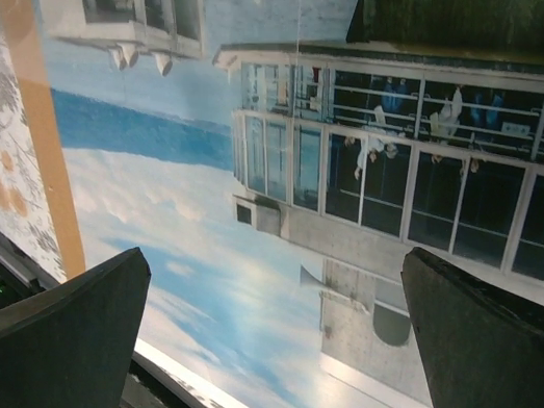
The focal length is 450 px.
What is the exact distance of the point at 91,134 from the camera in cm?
28.0

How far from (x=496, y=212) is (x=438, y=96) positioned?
42 mm

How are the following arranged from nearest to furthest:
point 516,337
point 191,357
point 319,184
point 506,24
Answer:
point 516,337 → point 506,24 → point 319,184 → point 191,357

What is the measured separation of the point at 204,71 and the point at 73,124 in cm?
13.0

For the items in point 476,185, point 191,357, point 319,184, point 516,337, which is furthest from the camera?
point 191,357

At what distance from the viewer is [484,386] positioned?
91 millimetres

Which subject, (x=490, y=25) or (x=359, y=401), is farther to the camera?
(x=359, y=401)

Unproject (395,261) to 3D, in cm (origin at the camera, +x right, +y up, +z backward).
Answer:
(4.8, -2.2, -17.4)

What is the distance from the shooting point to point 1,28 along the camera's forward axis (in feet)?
1.016

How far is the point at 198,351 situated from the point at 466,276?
216 millimetres

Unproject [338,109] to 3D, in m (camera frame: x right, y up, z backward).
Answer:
(0.025, 0.035, -0.166)

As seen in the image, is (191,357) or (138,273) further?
(191,357)

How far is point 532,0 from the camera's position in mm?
118

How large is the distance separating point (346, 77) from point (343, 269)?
0.261ft

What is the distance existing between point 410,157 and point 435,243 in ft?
0.106

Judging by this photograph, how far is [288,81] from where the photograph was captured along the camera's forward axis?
17.6 cm

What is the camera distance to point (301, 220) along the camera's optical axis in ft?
0.644

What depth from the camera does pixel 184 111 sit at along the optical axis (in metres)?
0.219

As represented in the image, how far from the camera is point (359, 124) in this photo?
163 mm

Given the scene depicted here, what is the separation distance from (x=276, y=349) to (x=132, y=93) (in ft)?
0.512

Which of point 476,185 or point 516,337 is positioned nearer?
point 516,337

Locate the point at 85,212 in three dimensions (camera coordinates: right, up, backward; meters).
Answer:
(-0.132, -0.006, -0.321)

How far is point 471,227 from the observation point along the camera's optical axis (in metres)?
0.150
